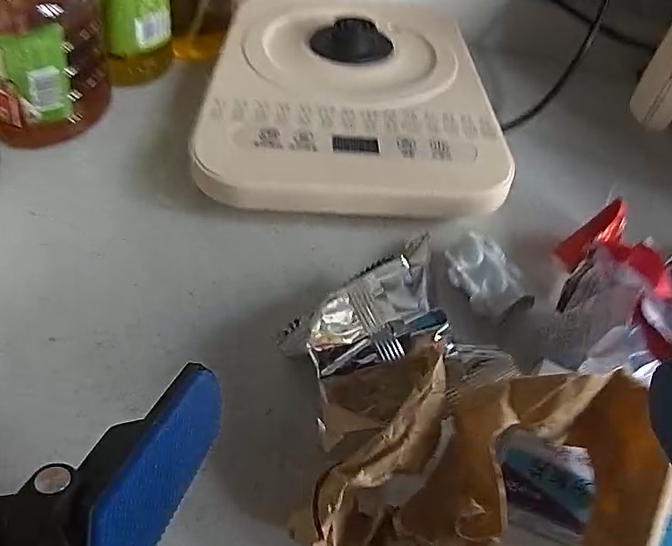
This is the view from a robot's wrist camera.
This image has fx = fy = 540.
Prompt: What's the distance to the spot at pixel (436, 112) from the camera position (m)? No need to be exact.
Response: The camera sees the spot at pixel (436, 112) at a depth of 0.30 metres.

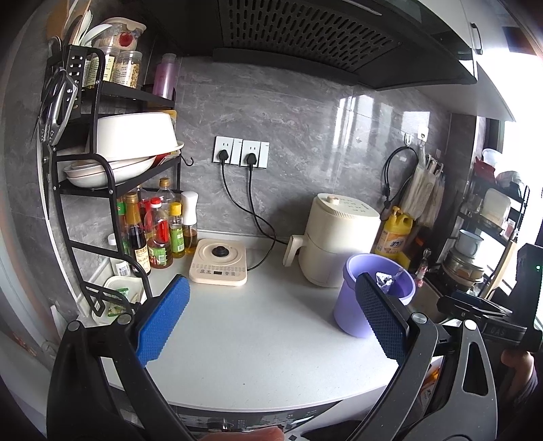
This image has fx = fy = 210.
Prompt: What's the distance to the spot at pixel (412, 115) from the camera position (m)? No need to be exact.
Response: The camera sees the spot at pixel (412, 115) at a depth of 0.64 metres.

